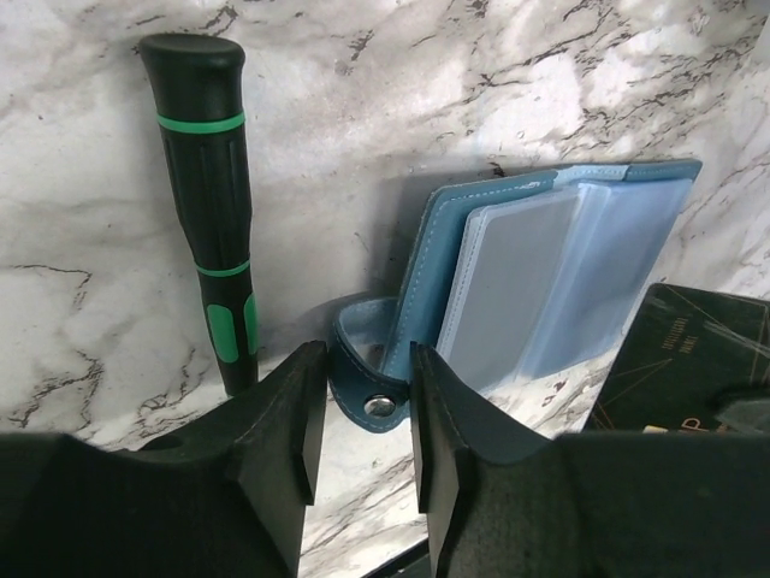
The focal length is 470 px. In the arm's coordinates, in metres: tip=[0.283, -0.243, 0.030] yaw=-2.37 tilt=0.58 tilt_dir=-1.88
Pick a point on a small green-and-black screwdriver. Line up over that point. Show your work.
Small green-and-black screwdriver: pixel (194, 69)
Where the gripper would land: (367, 354)
Gap right in the picture ≈ -0.035 m
Gap up in the picture ≈ 0.086 m
Picture right, in the arm's axes = (cos(yaw), sin(yaw)) = (cos(-2.37), sin(-2.37)) = (-0.717, -0.697)
Picture up, in the arm's axes = (-sin(yaw), cos(yaw)) = (0.697, -0.717)
Move = gap right * picture right + gap up * picture up = -0.035 * (-0.717, -0.697) + 0.086 * (0.697, -0.717) = (0.085, -0.037) m
Goal = tip + move = (0.283, -0.243) + (0.085, -0.037) = (0.368, -0.280) m
Length of the move = sqrt(0.085^2 + (-0.037)^2) = 0.093 m
Lined up already (within 0.02 m)? 0.093 >= 0.02, so no
